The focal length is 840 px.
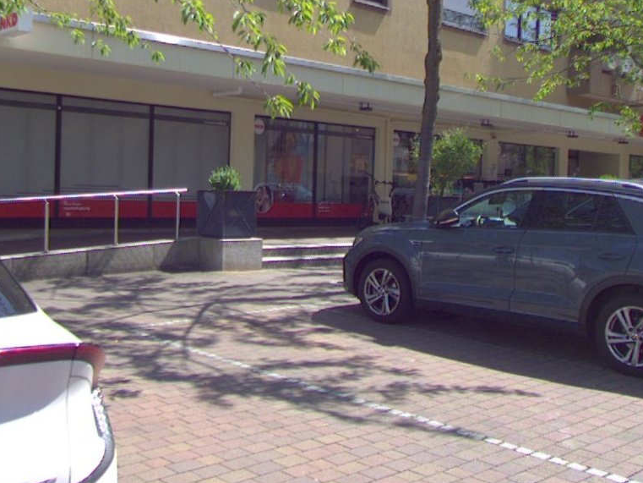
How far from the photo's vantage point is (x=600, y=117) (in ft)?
75.4

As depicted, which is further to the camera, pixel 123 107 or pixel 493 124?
pixel 493 124

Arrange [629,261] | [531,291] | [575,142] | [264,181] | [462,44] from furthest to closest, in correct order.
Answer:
[575,142] → [462,44] → [264,181] → [531,291] → [629,261]

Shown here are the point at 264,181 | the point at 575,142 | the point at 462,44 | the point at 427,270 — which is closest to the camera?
the point at 427,270

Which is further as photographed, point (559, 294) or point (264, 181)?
point (264, 181)

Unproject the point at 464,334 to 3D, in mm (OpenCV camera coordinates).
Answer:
(1359, 859, 8361)

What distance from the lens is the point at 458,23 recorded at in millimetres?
21795

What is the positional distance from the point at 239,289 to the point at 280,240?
404 cm

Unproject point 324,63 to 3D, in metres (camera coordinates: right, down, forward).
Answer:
(0.05, -3.76, 18.33)

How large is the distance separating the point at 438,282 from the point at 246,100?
930cm

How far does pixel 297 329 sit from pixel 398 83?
9693mm

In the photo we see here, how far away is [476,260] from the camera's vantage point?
26.7ft

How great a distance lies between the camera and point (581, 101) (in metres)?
26.6

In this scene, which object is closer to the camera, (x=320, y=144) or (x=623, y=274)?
(x=623, y=274)

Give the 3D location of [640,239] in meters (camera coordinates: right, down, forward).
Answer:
(2.59, -0.02, 7.20)

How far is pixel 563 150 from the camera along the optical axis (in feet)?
85.4

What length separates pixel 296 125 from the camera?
750 inches

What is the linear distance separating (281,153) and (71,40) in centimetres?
767

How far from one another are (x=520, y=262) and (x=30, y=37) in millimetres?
7258

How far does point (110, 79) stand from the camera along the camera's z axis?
1443cm

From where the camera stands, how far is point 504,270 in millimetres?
7951

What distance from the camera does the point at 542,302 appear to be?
773 cm

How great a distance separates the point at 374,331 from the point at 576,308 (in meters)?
1.87
